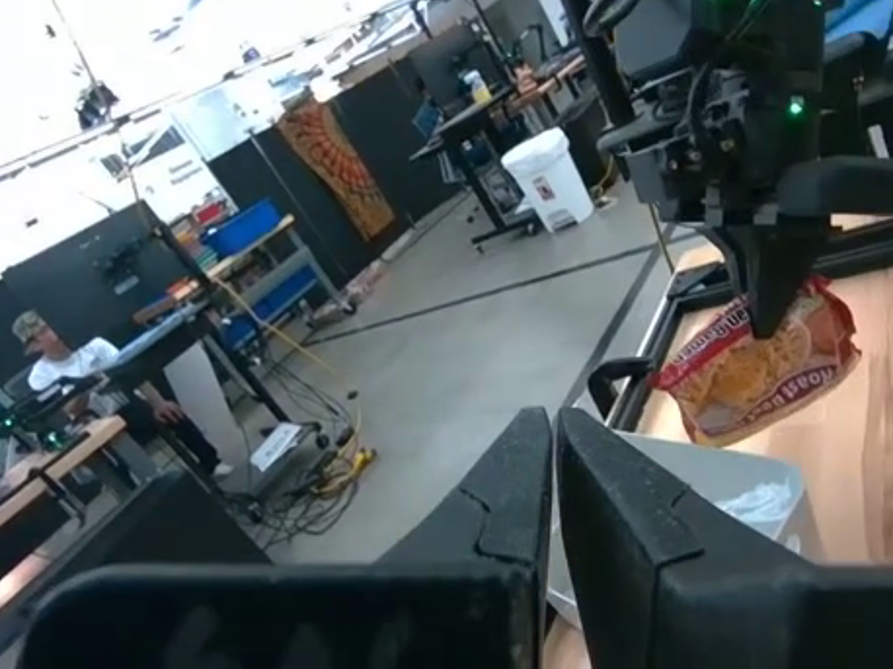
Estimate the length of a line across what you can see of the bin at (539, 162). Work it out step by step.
True size ~ 43.4 cm
Opposite edges: (524, 195), (575, 170)
Size in the image = sqrt((575 - 524)**2 + (195 - 170)**2) = 57 px
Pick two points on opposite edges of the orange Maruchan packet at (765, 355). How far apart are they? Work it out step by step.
True size ~ 12.1 cm
Opposite edges: (681, 408), (844, 306)
Size in the image = sqrt((844 - 681)**2 + (408 - 306)**2) = 192 px
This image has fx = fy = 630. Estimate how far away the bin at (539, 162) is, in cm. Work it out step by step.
Distance = focal length * true size / size in the image = 630 * 43.4 / 57 = 479.7 cm
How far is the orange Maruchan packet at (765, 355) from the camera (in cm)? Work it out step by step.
Distance = focal length * true size / size in the image = 630 * 12.1 / 192 = 39.7 cm
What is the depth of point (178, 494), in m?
2.394
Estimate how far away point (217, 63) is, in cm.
521.7
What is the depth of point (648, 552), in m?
0.060
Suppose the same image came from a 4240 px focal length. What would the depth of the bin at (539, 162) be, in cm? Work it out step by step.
Distance = focal length * true size / size in the image = 4240 * 43.4 / 57 = 3228.4 cm
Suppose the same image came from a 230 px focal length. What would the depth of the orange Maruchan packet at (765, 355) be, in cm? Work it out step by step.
Distance = focal length * true size / size in the image = 230 * 12.1 / 192 = 14.5 cm
